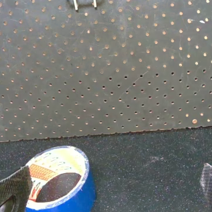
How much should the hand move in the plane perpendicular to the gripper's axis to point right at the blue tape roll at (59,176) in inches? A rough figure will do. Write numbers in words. Three inches left, six inches down
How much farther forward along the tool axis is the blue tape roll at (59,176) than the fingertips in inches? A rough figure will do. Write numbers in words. Five inches
